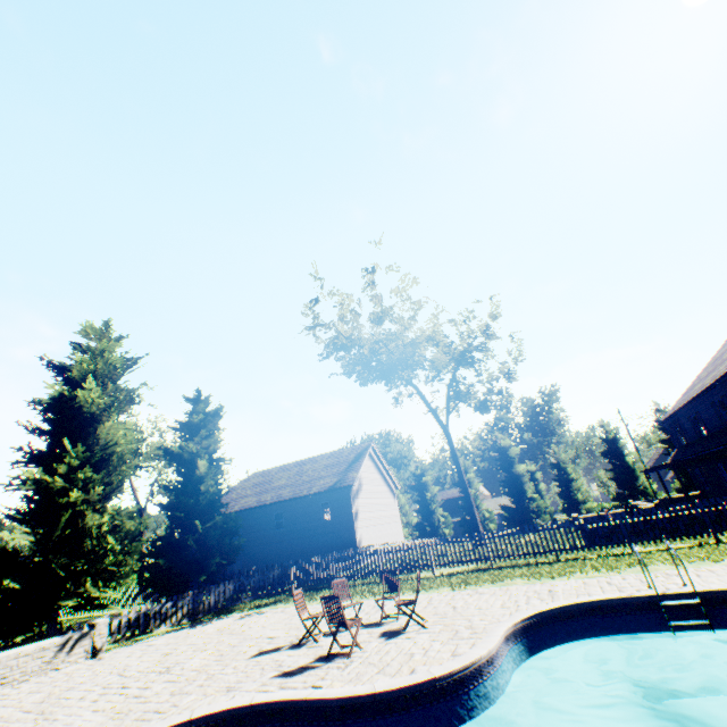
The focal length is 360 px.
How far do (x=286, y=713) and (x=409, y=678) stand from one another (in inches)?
80.3

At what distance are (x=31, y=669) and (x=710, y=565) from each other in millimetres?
18858

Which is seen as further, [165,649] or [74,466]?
[74,466]

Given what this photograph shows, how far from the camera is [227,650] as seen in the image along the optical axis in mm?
9492

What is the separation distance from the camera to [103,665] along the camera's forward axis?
33.5ft

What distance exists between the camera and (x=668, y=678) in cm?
745

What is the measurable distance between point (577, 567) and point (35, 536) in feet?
62.5

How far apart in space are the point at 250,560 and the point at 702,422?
37.4 metres

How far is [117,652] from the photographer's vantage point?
37.8ft

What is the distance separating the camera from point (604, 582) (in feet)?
32.0

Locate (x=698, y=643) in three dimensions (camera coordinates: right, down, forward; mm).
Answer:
(6723, 5627, 7305)

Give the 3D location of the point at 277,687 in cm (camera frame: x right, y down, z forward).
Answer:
(-151, 571, 640)

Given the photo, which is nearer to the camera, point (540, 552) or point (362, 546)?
point (540, 552)

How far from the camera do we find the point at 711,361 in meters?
27.8

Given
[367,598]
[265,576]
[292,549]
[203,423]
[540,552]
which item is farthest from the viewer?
[292,549]

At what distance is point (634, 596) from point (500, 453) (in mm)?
37818

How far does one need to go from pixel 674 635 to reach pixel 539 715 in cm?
325

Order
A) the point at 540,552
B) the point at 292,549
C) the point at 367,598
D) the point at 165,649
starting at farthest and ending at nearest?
the point at 292,549 → the point at 540,552 → the point at 367,598 → the point at 165,649

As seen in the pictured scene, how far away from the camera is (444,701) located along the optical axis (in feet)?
18.5

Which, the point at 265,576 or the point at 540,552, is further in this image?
the point at 265,576

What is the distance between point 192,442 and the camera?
870 inches

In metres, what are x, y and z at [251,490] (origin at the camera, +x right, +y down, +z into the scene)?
(-11.70, 13.24, 38.00)

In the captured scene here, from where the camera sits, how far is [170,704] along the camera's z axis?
6473mm
